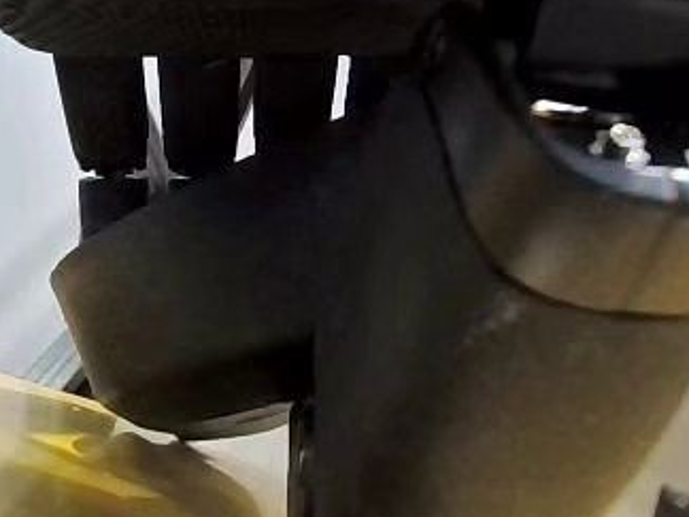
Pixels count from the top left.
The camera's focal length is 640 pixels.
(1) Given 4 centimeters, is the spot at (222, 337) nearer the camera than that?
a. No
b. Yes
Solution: a. No
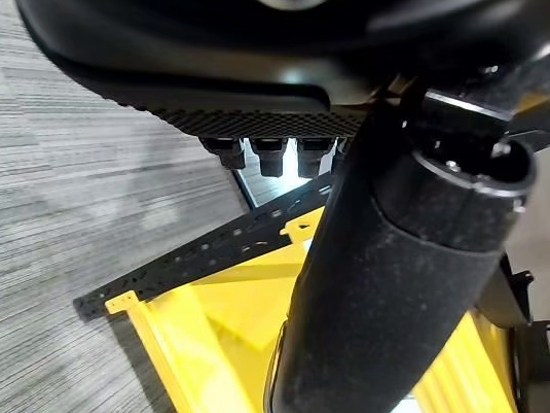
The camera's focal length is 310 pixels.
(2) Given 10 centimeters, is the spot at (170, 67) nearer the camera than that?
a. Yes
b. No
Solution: a. Yes
